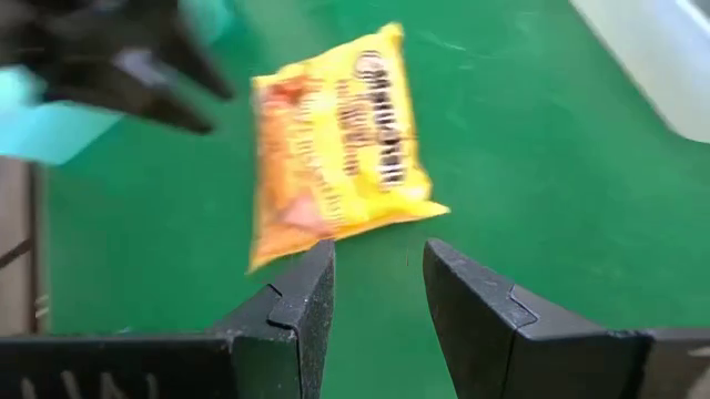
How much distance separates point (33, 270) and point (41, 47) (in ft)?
0.956

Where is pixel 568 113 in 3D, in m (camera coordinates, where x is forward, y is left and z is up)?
(0.211, -0.127, 0.051)

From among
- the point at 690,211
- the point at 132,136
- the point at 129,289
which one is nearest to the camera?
the point at 690,211

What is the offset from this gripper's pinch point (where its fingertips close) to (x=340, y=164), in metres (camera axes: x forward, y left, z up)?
(0.095, 0.018, 0.039)

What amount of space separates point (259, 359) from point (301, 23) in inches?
12.57

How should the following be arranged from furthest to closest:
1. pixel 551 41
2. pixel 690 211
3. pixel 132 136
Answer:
pixel 132 136 → pixel 551 41 → pixel 690 211

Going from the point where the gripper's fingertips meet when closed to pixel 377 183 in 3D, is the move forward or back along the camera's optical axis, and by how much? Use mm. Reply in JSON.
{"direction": "forward", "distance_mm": 87}

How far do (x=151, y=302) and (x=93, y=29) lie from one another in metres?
0.203

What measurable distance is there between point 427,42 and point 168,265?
25.9cm

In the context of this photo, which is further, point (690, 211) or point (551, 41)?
point (551, 41)

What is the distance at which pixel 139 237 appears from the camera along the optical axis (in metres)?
0.300

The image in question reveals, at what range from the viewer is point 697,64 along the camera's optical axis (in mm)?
193

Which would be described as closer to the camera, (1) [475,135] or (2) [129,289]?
(1) [475,135]

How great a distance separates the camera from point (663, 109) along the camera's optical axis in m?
0.193

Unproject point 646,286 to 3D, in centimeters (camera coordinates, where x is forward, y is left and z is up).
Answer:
(17.5, -14.4, -4.2)

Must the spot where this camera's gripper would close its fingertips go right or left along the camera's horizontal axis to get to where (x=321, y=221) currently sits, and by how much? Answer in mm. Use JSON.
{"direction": "left", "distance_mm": 29}

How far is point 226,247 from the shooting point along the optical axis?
26.6 centimetres

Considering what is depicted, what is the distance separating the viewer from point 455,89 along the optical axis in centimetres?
24.1

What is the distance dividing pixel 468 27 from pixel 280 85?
13.8 centimetres

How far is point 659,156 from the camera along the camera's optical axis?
0.620ft

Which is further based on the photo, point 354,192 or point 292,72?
point 292,72

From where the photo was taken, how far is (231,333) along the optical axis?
3.7cm

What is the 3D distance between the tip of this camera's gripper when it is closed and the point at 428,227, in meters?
0.116

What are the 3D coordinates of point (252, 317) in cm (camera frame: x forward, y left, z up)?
(6.2, 1.7, -2.0)

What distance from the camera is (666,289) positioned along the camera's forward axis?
172 mm

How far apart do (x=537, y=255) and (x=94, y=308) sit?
0.334 meters

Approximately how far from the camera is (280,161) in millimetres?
218
